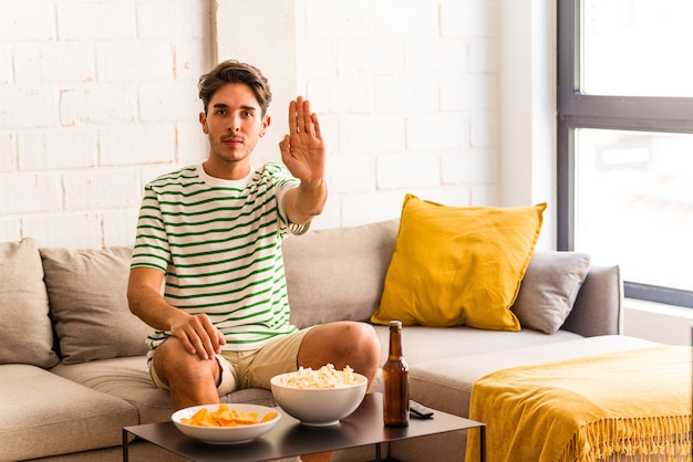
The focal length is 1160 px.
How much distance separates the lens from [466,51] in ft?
15.1

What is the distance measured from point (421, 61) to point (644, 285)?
1.20 metres

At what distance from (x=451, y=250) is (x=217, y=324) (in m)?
1.05

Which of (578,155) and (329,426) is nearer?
(329,426)

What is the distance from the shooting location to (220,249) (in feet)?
10.2

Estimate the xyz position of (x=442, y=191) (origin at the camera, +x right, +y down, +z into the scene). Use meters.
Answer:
(0.38, -0.16, 4.60)

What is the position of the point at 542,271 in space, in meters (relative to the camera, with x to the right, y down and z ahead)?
(0.64, 0.13, 3.79)

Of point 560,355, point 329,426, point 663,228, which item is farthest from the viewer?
point 663,228

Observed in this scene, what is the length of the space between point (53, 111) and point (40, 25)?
0.88 feet

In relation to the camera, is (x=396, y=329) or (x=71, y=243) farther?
(x=71, y=243)

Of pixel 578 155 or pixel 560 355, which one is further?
pixel 578 155

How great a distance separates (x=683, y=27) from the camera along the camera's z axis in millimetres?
4148

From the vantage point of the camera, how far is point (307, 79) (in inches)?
166

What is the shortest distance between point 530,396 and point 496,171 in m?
1.99

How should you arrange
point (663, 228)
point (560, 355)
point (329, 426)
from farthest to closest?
1. point (663, 228)
2. point (560, 355)
3. point (329, 426)

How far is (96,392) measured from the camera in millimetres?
3031

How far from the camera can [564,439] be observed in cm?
272

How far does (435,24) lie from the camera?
4520 mm

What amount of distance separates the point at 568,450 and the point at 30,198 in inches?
74.7

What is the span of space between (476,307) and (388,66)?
1116 mm

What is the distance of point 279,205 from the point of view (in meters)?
3.10

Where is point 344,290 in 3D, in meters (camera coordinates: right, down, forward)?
(-0.01, 0.20, 3.85)

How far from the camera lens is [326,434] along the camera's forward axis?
2412 mm
